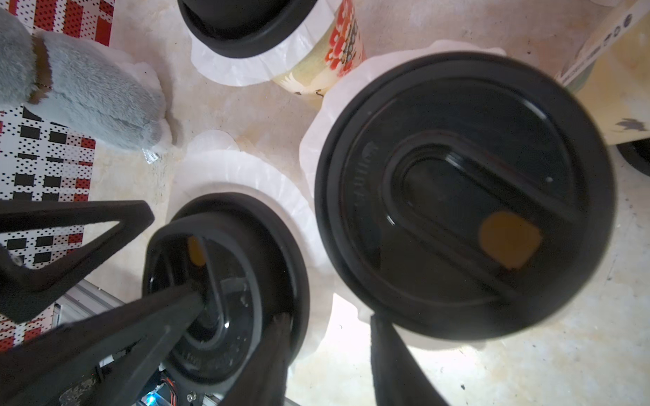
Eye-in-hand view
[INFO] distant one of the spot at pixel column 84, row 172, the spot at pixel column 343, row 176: The spot at pixel column 84, row 172.
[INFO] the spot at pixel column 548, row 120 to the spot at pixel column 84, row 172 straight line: 26.6 in.
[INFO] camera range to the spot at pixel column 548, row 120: 2.4 in.
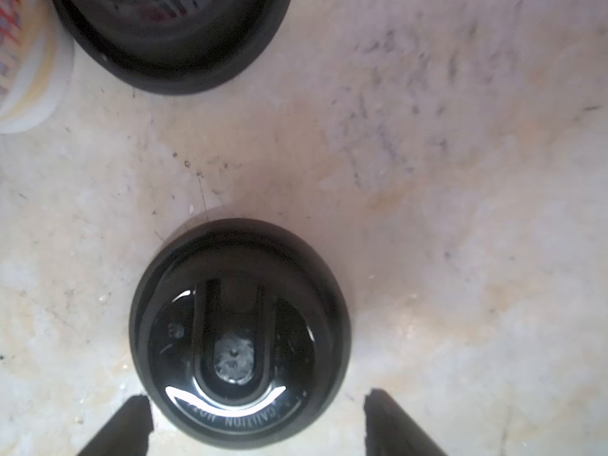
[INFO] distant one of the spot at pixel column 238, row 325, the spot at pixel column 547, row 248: The spot at pixel column 547, row 248.
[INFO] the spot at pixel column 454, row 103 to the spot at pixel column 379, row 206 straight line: 1.7 in.
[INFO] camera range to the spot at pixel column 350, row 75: 4.8 in.
